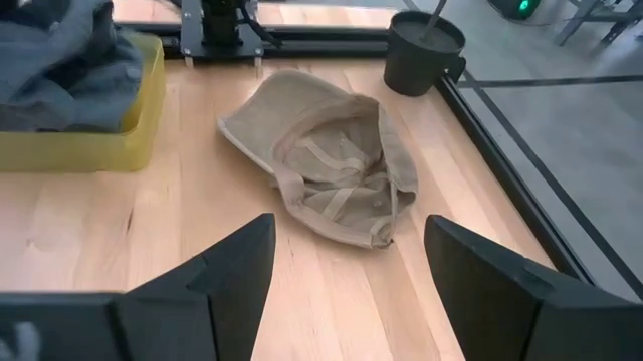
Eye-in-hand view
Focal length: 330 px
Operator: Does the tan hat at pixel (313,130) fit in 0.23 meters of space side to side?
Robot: Yep.
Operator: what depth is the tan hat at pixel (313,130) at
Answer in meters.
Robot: The camera is 0.454 meters from the tan hat at pixel (313,130).
